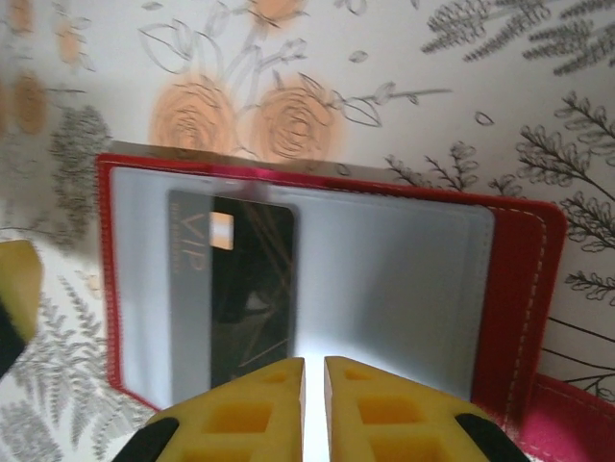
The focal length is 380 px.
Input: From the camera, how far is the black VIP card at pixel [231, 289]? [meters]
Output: 0.127
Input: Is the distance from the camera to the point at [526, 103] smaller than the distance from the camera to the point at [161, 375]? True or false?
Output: True
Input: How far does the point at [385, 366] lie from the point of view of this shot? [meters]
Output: 0.105
